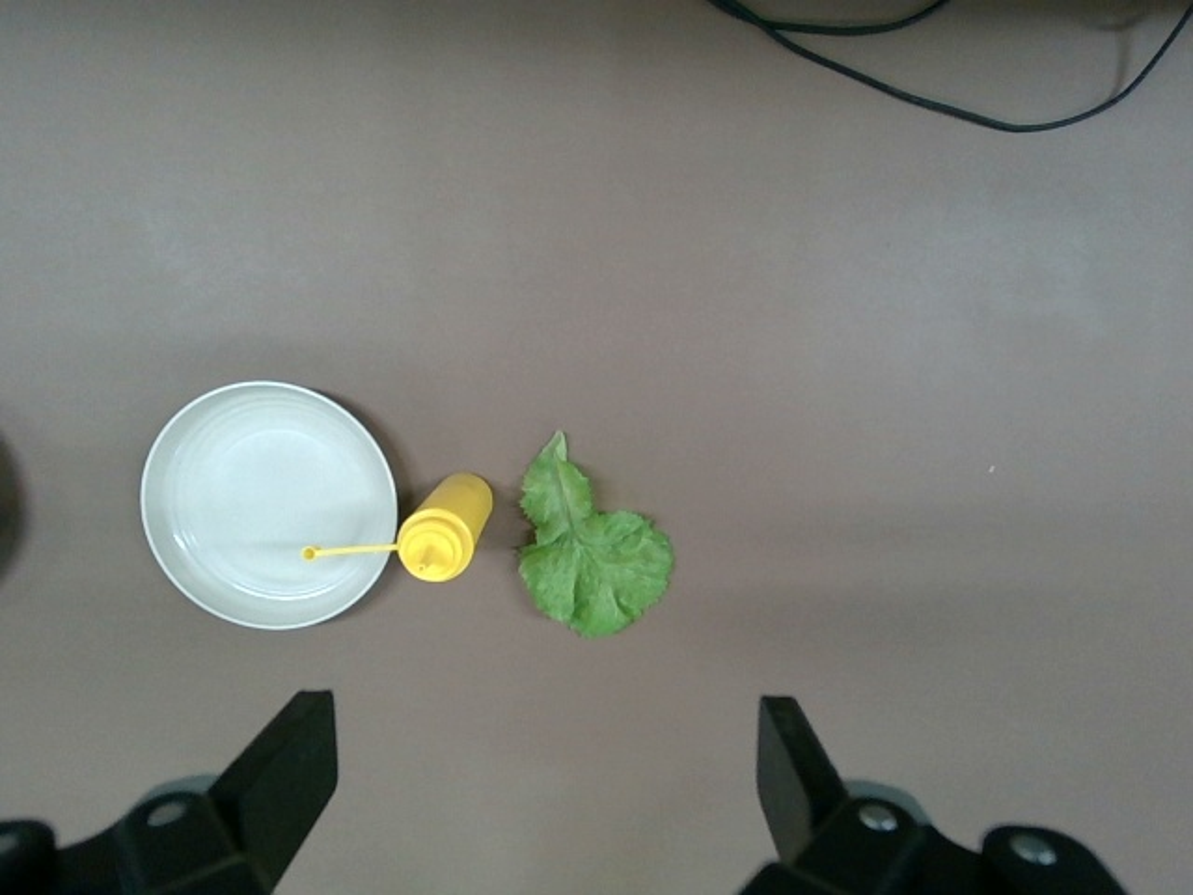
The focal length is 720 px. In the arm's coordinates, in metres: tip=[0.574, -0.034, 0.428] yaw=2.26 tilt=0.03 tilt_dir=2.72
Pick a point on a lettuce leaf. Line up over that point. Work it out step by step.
Lettuce leaf: at (593, 558)
Spot straight below the gripper: (567, 472)
Gap right in the picture ≈ 0.020 m
Gap up in the picture ≈ -0.071 m
Picture right, in the arm's axes = (cos(yaw), sin(yaw)) = (cos(2.26), sin(2.26)) = (-0.636, 0.772)
Picture up, in the arm's axes = (-sin(yaw), cos(yaw)) = (-0.772, -0.636)
Move = gap right × picture right + gap up × picture up = 0.020 × (-0.636, 0.772) + (-0.071) × (-0.772, -0.636) = (0.042, 0.061) m
Goal = tip + move = (0.574, -0.034) + (0.042, 0.061) = (0.616, 0.027) m
Length of the move = √(0.042² + 0.061²) = 0.074 m
Lined up already (within 0.02 m)? 0.074 ≥ 0.02, so no
